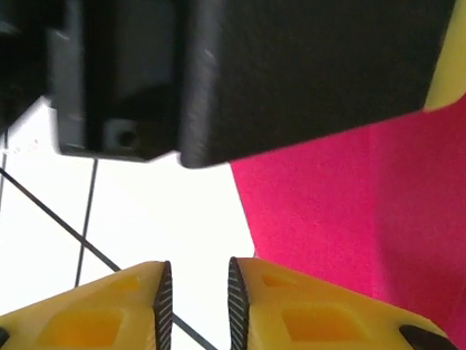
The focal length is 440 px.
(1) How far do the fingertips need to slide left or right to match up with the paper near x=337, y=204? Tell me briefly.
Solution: Looks like 4.1 cm right.
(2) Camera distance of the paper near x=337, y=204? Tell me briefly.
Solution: 13.2 cm or so.
